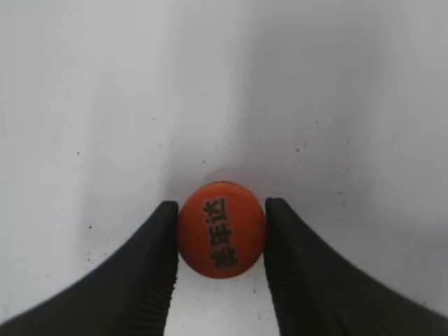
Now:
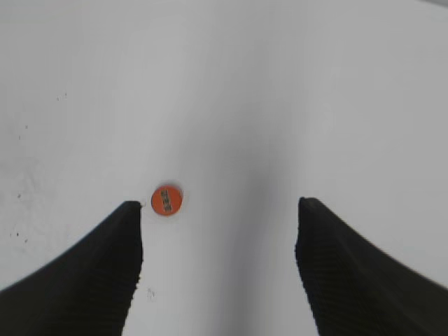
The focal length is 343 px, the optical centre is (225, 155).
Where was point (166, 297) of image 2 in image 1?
out of view
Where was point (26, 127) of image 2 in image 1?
out of view
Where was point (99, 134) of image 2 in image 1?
[32, 60]
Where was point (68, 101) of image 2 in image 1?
out of view
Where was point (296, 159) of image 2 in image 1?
out of view
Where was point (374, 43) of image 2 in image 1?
out of view
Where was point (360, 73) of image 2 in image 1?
out of view
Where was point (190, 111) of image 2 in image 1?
out of view
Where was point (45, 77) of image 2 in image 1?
out of view
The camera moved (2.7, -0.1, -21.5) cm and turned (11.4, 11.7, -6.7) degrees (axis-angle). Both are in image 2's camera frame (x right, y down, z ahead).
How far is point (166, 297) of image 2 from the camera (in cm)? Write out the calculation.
In image 1: out of view, so can't triangulate
Depth by eye ≈ 31.6 cm
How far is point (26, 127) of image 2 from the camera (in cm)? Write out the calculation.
In image 1: out of view, so can't triangulate
Depth by eye ≈ 32.7 cm
